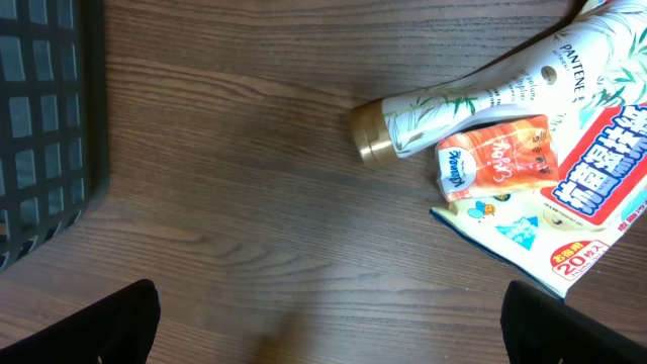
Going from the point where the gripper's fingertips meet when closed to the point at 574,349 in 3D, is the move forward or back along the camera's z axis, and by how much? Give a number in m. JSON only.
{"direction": "back", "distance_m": 0.030}

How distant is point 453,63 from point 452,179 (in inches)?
3.63

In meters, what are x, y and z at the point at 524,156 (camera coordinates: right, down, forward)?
(0.140, -0.019, 0.228)

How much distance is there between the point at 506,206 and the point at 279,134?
193 mm

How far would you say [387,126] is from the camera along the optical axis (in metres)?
0.231

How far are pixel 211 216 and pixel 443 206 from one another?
22.2cm

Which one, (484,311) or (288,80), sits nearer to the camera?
(288,80)

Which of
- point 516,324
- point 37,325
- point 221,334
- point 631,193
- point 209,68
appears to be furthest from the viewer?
point 37,325

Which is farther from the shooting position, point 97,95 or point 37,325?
point 37,325

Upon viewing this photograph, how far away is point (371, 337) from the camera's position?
346mm

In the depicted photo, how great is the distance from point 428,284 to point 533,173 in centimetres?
14.6

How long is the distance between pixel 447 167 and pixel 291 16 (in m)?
0.170

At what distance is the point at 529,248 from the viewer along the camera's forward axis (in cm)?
24.6

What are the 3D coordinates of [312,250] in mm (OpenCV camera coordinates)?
(-11, 66, 324)

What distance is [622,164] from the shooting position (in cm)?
22.2

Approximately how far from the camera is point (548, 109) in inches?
8.35

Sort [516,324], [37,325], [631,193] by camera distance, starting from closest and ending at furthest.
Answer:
[516,324]
[631,193]
[37,325]

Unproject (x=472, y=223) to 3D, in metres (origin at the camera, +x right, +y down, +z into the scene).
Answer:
(0.115, 0.032, 0.253)

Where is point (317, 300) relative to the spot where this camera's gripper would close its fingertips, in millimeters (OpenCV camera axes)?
(-6, 89, 246)

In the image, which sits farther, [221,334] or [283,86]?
[221,334]

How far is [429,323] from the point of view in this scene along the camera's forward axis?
33.1cm

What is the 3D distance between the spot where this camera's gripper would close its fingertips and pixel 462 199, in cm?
18.5

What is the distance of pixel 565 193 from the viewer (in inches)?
9.29

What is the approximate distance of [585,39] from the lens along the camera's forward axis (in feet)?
0.657

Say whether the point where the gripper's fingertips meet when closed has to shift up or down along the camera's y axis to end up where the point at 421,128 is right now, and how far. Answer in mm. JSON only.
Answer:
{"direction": "up", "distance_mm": 70}

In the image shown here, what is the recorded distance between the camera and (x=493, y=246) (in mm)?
254

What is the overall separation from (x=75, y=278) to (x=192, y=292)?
0.481 feet
